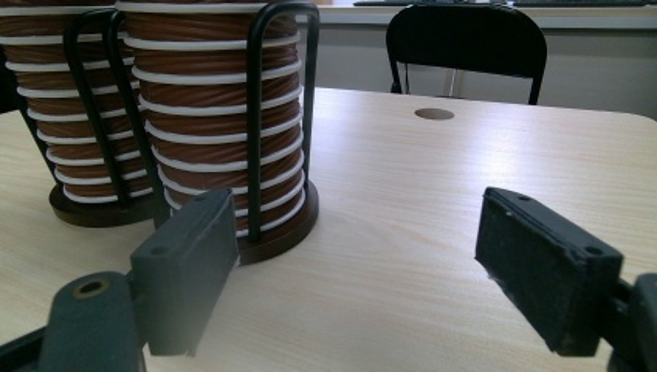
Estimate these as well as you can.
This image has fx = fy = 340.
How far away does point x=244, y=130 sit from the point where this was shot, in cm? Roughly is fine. Point x=244, y=130 sits about 17 cm away.
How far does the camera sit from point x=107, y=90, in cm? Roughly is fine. I'd estimate 20 cm.
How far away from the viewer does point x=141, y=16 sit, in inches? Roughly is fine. I'd say 6 in.
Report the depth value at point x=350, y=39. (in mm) Maybe 1574 mm.
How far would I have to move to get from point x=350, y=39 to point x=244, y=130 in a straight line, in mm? approx 1562 mm
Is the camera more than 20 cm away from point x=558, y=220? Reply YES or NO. NO
